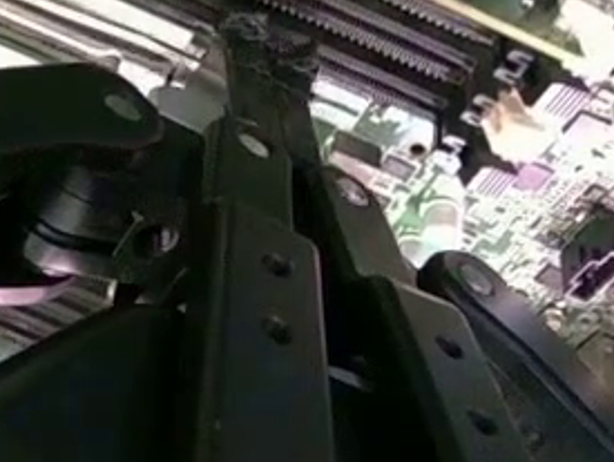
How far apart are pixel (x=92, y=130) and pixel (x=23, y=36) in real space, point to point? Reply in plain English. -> Going straight from pixel (x=92, y=130) to pixel (x=23, y=36) covers 7.6 cm.
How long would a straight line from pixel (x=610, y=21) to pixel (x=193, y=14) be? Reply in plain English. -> distance from pixel (x=610, y=21) to pixel (x=193, y=14) is roughly 7.0 cm
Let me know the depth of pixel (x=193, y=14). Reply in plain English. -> Looking through the camera, pixel (x=193, y=14) is about 15.9 cm away.
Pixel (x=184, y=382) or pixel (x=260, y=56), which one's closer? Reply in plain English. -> Of the two, pixel (x=260, y=56) and pixel (x=184, y=382), the one nearest the camera is pixel (x=184, y=382).
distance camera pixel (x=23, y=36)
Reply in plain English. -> The distance from the camera to pixel (x=23, y=36) is 16.6 cm.
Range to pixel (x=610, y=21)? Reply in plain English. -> The depth of pixel (x=610, y=21) is 13.2 cm.
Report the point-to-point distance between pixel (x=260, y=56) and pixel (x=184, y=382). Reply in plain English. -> Pixel (x=260, y=56) and pixel (x=184, y=382) are 8.5 cm apart.
